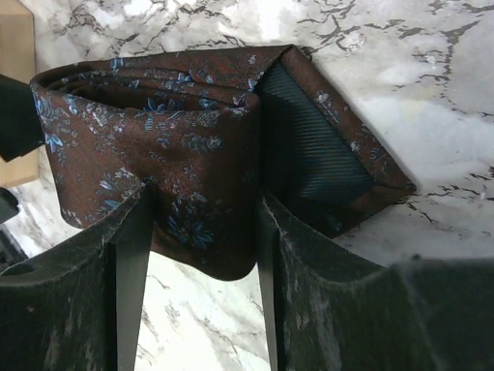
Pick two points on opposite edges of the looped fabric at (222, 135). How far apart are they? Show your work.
Physical size ≈ 8.5 cm
Endpoints: (214, 50), (236, 278)
Size in the image = √((236 − 214)² + (278 − 50)²) = 229 px
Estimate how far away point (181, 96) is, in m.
0.14
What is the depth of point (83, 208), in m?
0.16
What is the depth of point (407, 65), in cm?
10.2
